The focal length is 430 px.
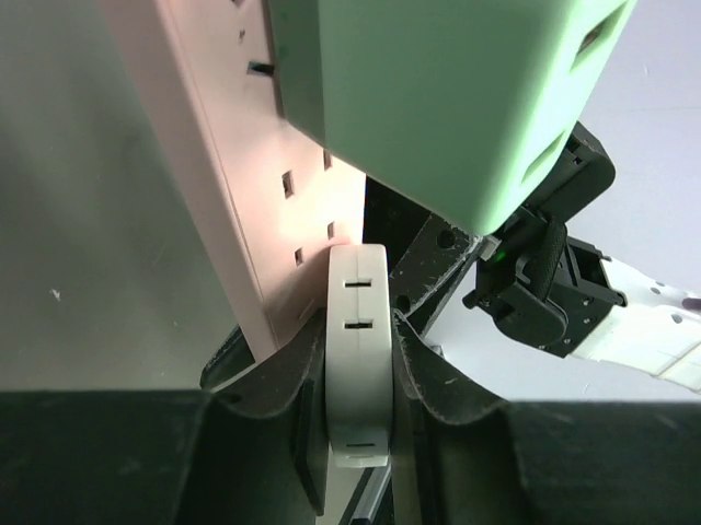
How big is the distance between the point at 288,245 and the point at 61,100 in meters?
0.228

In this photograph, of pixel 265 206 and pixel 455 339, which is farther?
pixel 455 339

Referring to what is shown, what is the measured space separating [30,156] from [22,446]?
0.261 meters

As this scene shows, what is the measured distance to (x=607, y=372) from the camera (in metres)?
0.715

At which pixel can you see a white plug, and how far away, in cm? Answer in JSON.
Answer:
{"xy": [359, 328], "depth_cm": 11.3}

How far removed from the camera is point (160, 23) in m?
0.070

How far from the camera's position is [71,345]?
0.231 meters

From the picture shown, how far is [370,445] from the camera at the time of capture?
0.110 m

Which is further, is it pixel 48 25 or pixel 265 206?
pixel 48 25

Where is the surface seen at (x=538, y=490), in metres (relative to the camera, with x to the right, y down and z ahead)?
(0.014, 0.017, 0.032)

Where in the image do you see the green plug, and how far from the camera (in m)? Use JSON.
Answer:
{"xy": [438, 100], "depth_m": 0.070}

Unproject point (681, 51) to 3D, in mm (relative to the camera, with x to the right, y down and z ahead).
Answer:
(422, -274, 549)

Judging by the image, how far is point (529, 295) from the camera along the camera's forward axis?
258 millimetres

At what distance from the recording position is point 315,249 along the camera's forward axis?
12.8cm

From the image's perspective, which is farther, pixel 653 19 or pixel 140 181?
pixel 653 19

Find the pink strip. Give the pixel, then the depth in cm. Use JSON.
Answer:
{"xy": [264, 165], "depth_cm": 9.9}

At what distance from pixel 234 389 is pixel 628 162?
26.93 inches

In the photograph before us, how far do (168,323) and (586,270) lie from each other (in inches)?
11.26

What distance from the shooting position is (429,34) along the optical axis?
6.3 cm

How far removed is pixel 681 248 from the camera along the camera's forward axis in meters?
0.609
